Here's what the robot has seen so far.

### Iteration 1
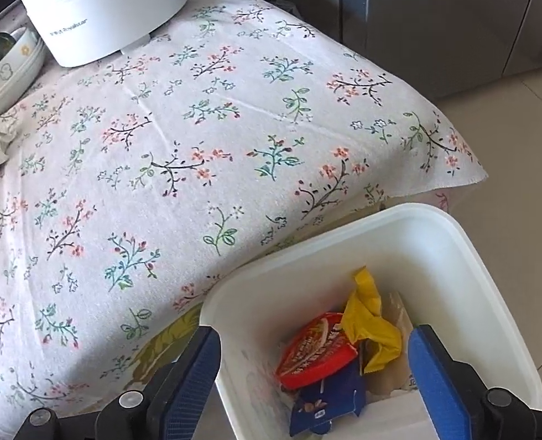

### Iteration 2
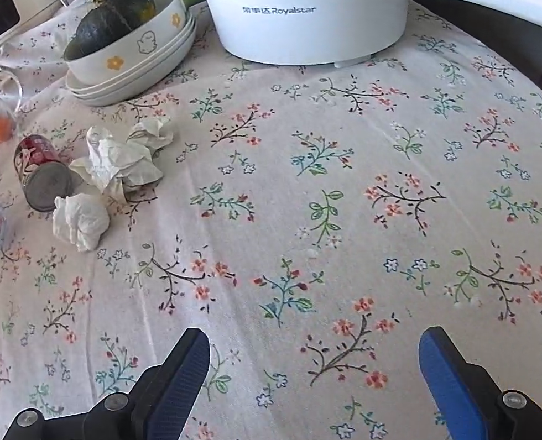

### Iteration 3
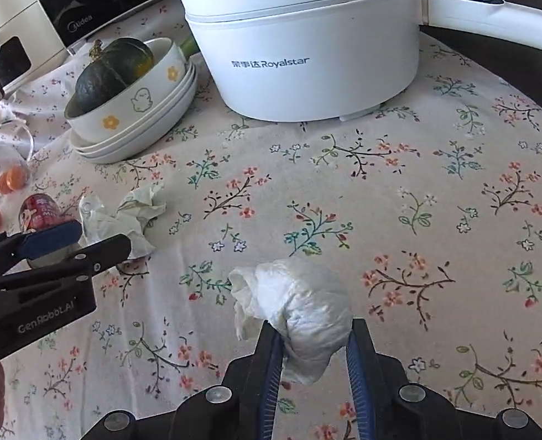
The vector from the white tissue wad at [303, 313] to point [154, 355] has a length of 15 centimeters.
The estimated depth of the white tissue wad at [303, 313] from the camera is 11 centimeters.
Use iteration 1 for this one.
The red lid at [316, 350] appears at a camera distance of 35 centimeters.
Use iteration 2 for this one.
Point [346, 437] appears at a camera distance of 15 centimeters.
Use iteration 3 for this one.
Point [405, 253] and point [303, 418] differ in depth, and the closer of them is point [303, 418].
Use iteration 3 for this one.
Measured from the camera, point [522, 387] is 13 centimeters away.
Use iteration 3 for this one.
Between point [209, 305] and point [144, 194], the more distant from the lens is point [144, 194].
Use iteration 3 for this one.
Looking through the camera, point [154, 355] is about 21 centimeters away.
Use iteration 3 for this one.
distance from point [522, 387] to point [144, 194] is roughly 30 centimeters
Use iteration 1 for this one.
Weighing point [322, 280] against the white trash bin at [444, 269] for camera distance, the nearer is the white trash bin at [444, 269].
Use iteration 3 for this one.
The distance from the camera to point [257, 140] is 30 centimeters.
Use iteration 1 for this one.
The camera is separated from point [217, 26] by 37 centimeters.
